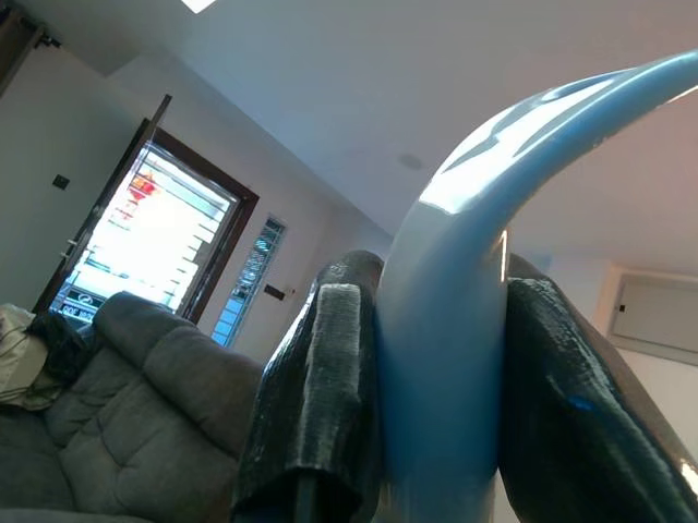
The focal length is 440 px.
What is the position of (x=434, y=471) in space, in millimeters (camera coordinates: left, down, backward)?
(-13, 32, -66)

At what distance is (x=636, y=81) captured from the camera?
0.199ft

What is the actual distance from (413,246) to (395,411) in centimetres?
2.4

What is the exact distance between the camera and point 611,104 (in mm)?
61

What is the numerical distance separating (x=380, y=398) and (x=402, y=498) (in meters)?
0.02

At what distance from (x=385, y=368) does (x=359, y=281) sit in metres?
0.01

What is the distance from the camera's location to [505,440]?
0.224 feet

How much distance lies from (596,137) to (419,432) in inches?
1.91

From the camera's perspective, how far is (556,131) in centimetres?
6.1

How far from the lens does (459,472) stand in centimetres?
6.7

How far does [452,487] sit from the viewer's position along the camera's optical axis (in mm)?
67

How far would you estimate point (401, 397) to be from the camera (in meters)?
0.06

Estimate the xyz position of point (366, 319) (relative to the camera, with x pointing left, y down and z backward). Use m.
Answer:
(-0.002, 0.010, -0.065)

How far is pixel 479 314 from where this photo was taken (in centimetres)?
6.2

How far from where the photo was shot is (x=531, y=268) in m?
0.07

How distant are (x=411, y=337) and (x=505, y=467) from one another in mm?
28

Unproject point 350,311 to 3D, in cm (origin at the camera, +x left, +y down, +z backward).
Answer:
(0.0, 0.8, -6.4)
